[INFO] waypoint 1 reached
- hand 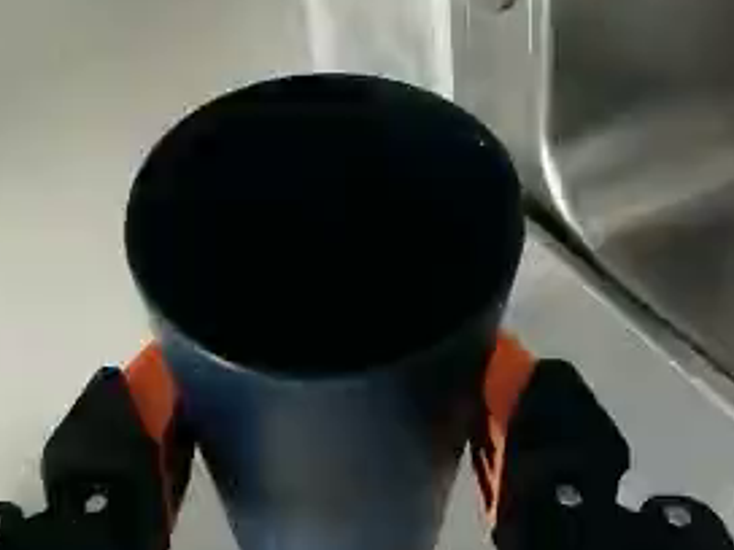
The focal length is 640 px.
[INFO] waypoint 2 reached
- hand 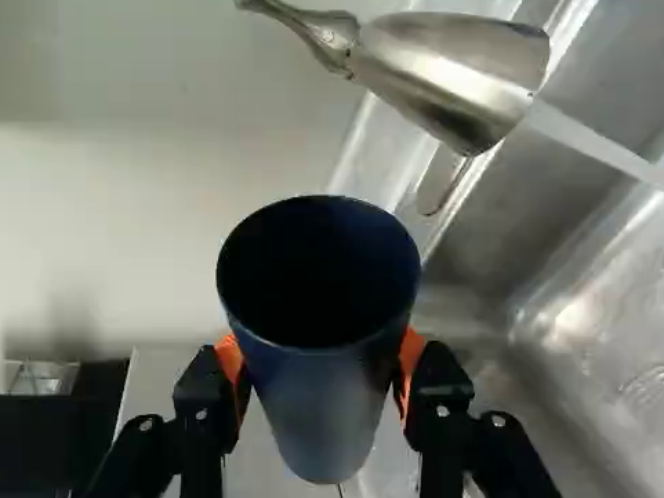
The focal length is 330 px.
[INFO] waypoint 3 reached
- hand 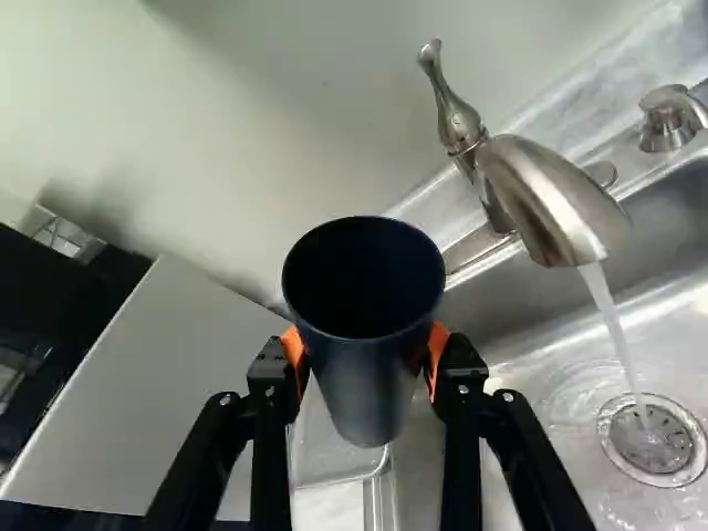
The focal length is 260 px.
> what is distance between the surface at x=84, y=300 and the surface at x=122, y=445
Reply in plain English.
Estimated: 20.0cm.
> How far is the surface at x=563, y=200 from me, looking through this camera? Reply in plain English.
14.7cm, roughly.
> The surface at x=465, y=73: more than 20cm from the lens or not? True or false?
True
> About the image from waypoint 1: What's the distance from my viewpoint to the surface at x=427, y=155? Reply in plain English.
13.1cm from the camera.
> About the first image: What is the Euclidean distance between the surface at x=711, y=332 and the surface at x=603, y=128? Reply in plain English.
The distance is about 14.3cm.
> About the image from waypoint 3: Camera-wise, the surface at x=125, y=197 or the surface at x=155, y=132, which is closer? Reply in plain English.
It looks like the surface at x=155, y=132 is nearer.
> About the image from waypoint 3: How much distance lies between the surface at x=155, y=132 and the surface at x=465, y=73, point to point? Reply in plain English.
45.0cm
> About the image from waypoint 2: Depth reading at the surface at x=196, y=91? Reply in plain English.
The depth is 38.6cm.
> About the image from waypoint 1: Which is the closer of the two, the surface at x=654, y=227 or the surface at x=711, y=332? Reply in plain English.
Going with the surface at x=711, y=332.
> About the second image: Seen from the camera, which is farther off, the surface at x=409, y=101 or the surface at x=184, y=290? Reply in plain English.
I think the surface at x=184, y=290.
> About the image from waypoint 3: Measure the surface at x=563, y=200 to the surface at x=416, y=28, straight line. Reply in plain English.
They're about 31.7cm apart.
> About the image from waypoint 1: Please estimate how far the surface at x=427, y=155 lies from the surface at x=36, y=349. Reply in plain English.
Around 49.1cm.
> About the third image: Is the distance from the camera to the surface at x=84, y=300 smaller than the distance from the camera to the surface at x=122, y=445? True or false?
False
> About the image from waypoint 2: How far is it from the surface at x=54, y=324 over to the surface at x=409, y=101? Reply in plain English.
It's about 63.4cm.
